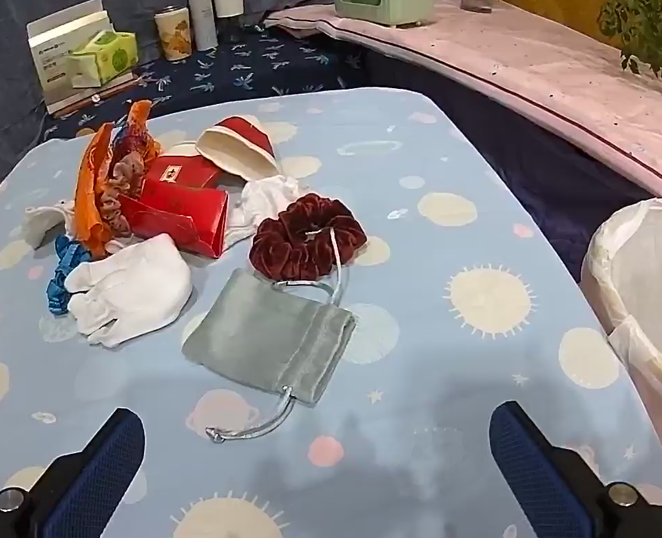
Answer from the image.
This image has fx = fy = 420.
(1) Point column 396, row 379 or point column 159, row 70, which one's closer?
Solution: point column 396, row 379
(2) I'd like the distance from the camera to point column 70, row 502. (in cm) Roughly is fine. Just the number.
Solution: 6
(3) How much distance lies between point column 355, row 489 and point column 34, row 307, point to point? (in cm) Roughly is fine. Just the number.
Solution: 30
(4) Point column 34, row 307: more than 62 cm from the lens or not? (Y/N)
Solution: N
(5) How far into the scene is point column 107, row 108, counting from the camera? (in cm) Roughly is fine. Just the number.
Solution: 72
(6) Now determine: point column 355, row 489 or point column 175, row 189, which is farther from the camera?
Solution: point column 175, row 189
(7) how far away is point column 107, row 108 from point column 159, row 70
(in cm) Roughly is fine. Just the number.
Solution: 21
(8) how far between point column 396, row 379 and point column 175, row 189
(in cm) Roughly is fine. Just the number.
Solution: 24
